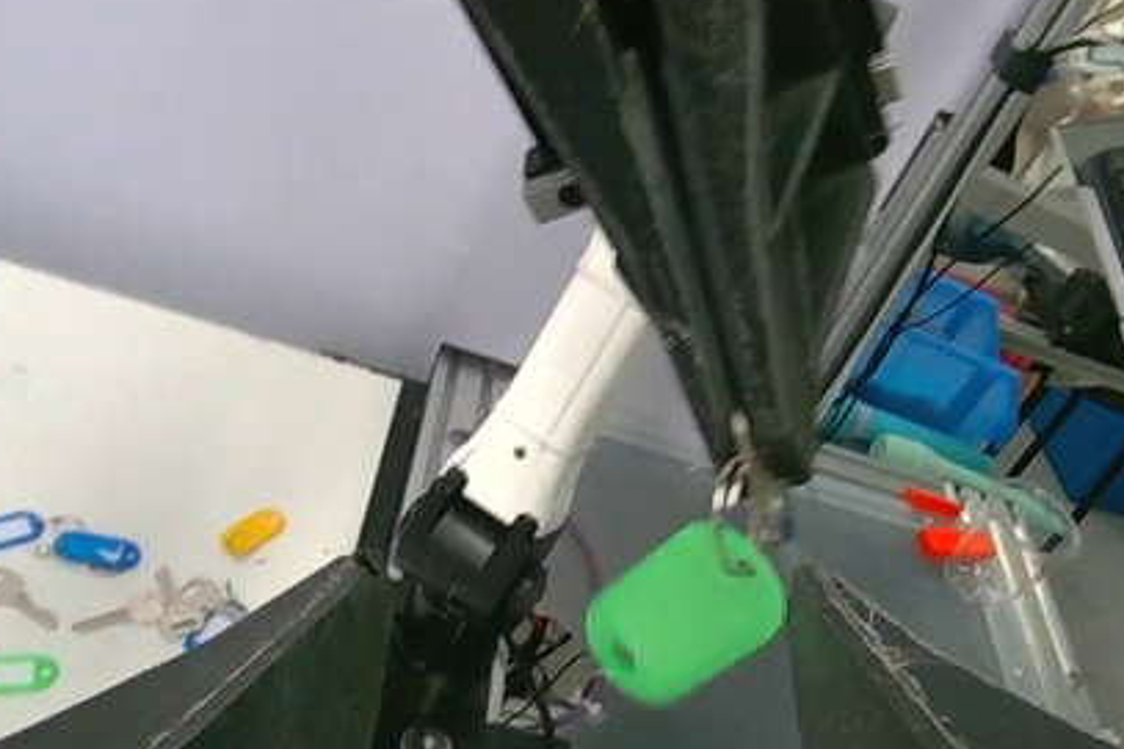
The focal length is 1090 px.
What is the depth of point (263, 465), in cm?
75.0
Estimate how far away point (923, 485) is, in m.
1.030
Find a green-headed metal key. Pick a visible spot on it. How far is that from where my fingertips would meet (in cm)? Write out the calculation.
Where the fingertips would meet: pixel (582, 582), depth ≈ 14.9 cm
Green-headed metal key: pixel (686, 614), depth ≈ 17.3 cm
Ahead = object depth - fingertip depth = 17.3 - 14.9 = 2.4 cm
Right of the fingertips ≈ 1.6 cm
Down from the fingertips ≈ 0.8 cm
Straight-line distance = √(ahead² + right² + down²) = √(2.4² + 1.6² + 0.8²) = 3.0 cm
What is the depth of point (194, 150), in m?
0.792
